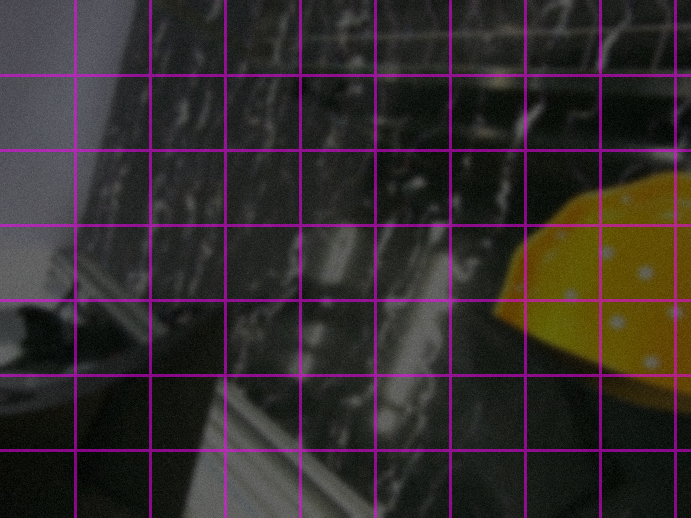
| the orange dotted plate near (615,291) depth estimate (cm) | 27 |
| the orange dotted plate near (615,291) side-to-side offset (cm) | 18 to the right |
